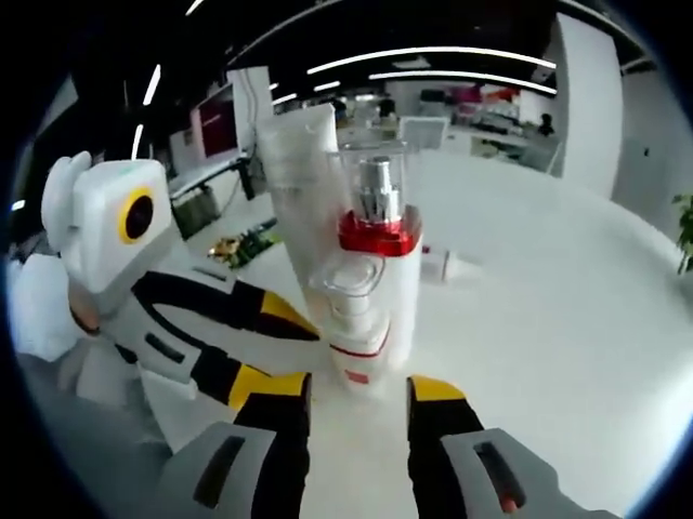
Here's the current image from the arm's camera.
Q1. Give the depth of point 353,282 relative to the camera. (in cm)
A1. 9.1 cm.

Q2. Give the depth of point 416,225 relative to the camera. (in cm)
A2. 10.5 cm.

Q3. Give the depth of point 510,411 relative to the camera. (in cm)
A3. 12.7 cm.

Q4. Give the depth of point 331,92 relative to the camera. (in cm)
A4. 333.1 cm.

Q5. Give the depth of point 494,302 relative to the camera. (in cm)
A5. 21.7 cm.

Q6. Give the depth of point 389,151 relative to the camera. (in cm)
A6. 8.7 cm.

